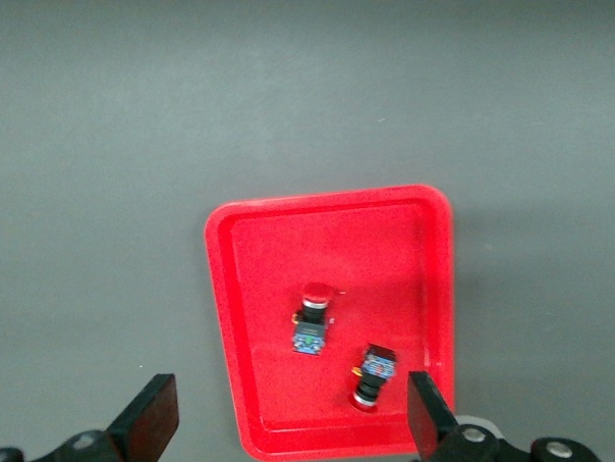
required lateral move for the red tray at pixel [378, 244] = right
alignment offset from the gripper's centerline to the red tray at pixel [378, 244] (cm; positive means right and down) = 7.8, -4.2
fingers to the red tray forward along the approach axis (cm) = 29.6
